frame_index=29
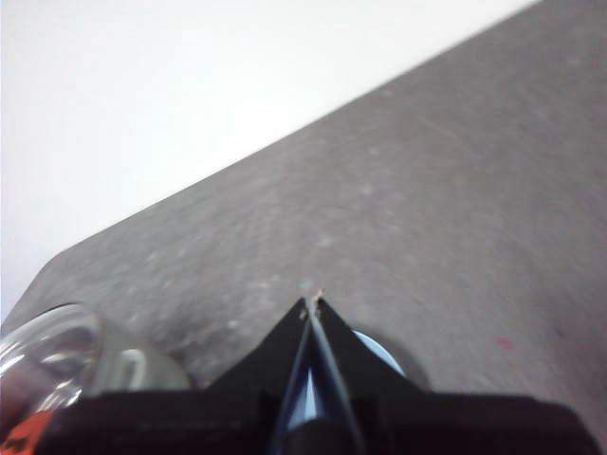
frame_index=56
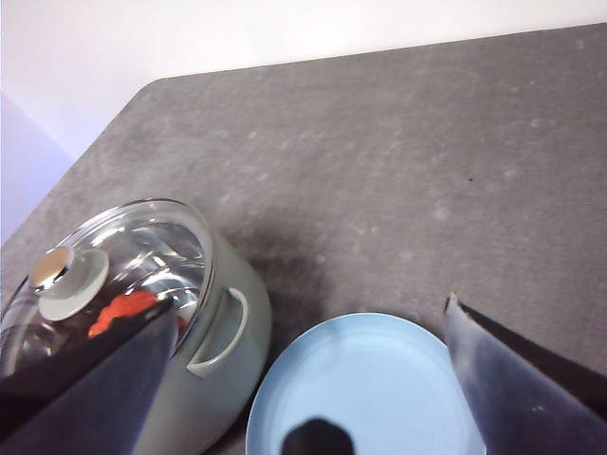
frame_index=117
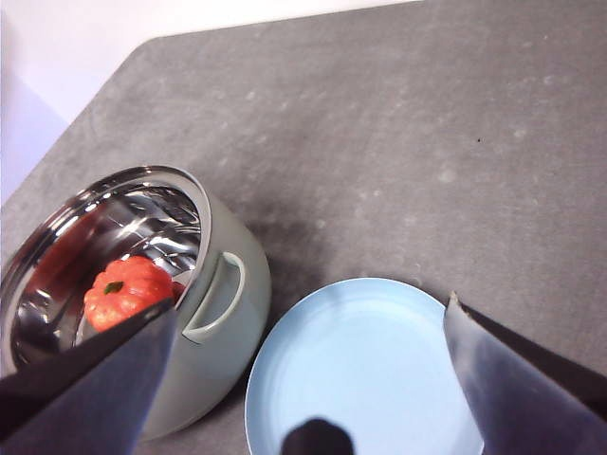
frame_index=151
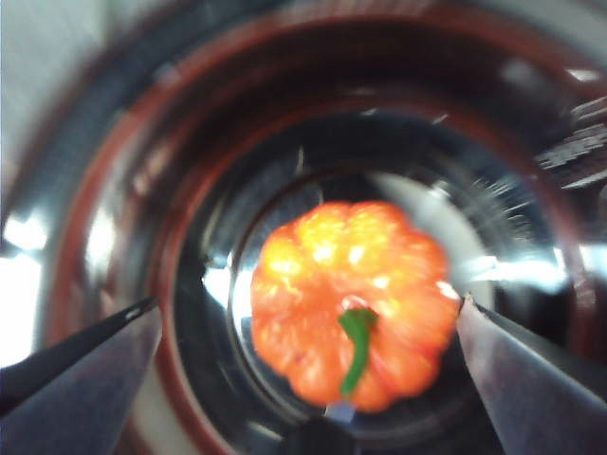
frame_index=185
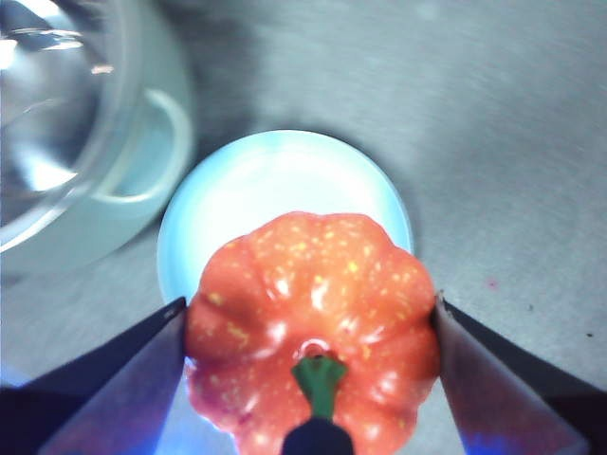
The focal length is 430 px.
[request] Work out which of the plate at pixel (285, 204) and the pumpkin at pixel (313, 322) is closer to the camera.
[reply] The pumpkin.
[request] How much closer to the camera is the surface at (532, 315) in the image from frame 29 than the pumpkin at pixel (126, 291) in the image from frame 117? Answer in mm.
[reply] 70 mm.
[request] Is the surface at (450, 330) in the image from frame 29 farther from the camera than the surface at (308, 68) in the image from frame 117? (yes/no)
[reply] No.
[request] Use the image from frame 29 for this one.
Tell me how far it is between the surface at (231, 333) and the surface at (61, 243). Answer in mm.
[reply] ~727 mm.
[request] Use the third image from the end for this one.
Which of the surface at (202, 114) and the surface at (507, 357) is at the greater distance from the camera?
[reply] The surface at (202, 114).
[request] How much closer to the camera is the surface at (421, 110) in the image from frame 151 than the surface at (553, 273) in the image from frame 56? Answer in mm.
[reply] 188 mm.
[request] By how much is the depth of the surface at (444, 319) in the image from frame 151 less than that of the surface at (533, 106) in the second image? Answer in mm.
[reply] 380 mm.
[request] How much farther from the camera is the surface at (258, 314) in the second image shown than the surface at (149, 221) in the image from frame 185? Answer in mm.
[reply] 70 mm.
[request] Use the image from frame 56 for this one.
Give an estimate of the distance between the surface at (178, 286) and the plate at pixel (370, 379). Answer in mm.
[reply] ~251 mm.
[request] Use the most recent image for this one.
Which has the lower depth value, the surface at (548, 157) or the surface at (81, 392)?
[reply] The surface at (81, 392).
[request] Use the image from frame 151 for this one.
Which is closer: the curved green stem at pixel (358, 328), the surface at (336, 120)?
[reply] The curved green stem at pixel (358, 328).
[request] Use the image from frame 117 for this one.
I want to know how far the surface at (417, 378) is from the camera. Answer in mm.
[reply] ~355 mm.
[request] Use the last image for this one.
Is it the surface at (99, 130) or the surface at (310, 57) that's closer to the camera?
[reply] The surface at (99, 130).
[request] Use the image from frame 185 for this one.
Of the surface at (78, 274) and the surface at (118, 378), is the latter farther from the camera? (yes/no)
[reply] No.
